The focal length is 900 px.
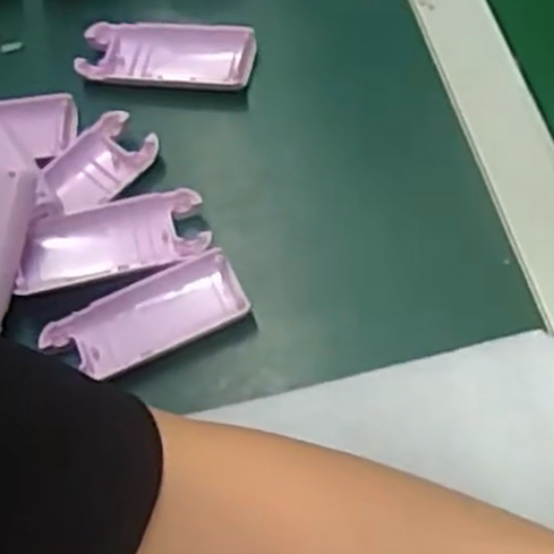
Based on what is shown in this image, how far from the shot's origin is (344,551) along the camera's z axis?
1.063 ft

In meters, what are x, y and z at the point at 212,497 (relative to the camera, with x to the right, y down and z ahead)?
(-0.024, 0.083, 0.332)

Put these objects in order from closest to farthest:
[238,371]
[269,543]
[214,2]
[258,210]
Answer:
1. [269,543]
2. [238,371]
3. [258,210]
4. [214,2]

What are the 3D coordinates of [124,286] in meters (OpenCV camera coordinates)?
(-0.081, 0.005, 0.473)

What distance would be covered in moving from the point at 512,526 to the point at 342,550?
64 millimetres

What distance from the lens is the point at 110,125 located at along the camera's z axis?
526mm

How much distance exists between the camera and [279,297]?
48.6 cm

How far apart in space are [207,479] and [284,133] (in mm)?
264

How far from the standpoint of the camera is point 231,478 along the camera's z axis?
33.7 cm

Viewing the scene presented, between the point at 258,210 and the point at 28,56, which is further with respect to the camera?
the point at 28,56

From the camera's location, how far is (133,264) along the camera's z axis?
1.552 feet

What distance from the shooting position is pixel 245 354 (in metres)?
0.464

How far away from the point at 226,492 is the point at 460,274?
19.4 cm

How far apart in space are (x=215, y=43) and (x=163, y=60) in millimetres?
33

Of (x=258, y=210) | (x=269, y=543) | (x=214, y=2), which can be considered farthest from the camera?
(x=214, y=2)

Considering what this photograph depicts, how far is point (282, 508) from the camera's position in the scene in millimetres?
330

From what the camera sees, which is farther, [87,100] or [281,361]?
[87,100]

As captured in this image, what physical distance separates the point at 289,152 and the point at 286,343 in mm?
128

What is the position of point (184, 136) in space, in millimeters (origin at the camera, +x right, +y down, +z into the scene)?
(-56, -84, 548)

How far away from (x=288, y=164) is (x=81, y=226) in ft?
0.417

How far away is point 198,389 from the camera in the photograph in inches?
17.61

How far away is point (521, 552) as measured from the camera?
0.316m

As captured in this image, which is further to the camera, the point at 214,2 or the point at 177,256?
the point at 214,2
